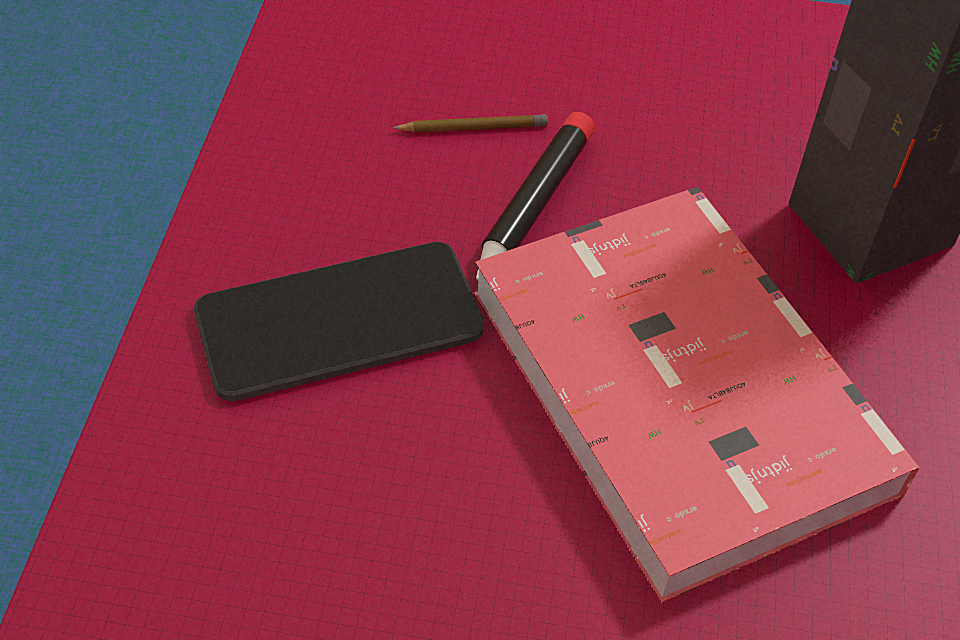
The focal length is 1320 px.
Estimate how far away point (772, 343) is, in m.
0.702
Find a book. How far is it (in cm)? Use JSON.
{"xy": [689, 390], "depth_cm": 68.1}
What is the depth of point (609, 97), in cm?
85.9
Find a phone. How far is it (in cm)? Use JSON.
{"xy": [336, 320], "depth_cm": 72.7}
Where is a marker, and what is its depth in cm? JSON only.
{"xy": [539, 186], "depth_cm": 78.2}
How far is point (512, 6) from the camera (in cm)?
91.4
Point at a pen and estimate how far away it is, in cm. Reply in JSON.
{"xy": [475, 123], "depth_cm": 83.1}
